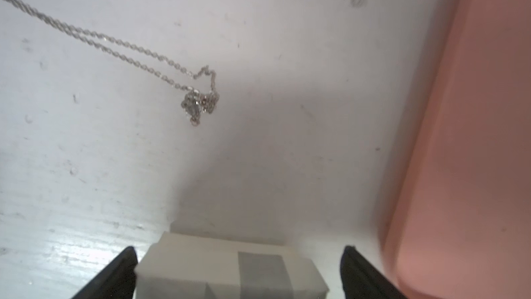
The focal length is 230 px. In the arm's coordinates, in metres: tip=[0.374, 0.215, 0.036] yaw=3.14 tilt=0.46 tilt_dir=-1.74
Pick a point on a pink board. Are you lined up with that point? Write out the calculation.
Pink board: pixel (492, 105)
Spot straight below the gripper: (241, 258)
Gap right in the image ≈ 0.142 m
Gap up in the image ≈ 0.064 m
Image right, in the arm's axes = (cos(yaw), sin(yaw)) = (cos(3.14), sin(3.14)) = (-1.000, 0.002)
Image up, in the arm's axes = (-sin(yaw), cos(yaw)) = (-0.002, -1.000)
Move = gap right × image right + gap up × image up = 0.142 × (-1.000, 0.002) + 0.064 × (-0.002, -1.000) = (-0.142, -0.064) m
Target = tip + move = (0.374, 0.215) + (-0.142, -0.064) = (0.232, 0.151) m
Length of the move = √((-0.142)² + (-0.064)²) = 0.156 m
Lined up (within 0.02 m)? 0.156 ≥ 0.02, so no
